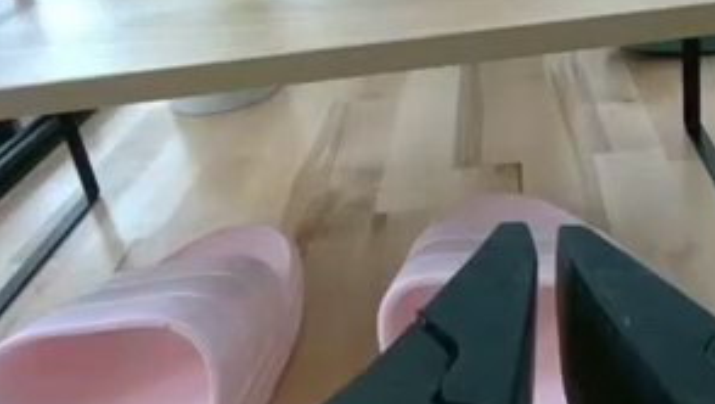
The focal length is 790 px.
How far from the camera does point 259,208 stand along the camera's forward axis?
59.9 centimetres

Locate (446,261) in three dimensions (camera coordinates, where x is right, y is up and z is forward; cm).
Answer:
(4.1, -2.7, 36.1)

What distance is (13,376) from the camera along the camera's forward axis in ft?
1.272

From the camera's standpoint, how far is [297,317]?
44.9 centimetres

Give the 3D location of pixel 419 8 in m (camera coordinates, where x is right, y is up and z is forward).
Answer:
(0.028, 0.087, 0.351)

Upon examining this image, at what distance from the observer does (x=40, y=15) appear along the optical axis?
0.453m

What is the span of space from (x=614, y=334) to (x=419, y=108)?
63.0 cm

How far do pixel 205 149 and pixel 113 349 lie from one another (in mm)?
339

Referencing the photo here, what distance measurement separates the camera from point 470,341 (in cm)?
7.1

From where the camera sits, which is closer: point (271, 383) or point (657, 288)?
point (657, 288)

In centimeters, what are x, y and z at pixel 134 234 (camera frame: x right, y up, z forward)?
(-15.9, -2.2, 60.6)

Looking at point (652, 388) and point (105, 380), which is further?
point (105, 380)

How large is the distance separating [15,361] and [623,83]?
496 mm

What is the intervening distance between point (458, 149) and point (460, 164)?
2.3 cm

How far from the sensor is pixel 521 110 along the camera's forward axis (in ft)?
2.134

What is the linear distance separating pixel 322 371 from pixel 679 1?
10.39 inches

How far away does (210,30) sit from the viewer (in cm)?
37.5

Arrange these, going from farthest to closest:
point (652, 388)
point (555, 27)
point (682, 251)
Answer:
point (682, 251), point (555, 27), point (652, 388)

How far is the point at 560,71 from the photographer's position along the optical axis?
0.698 meters

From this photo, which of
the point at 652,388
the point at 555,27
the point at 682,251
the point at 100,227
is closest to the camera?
the point at 652,388

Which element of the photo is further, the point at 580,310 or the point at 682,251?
the point at 682,251

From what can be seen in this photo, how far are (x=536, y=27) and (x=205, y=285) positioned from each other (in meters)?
0.206

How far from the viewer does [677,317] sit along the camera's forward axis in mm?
73
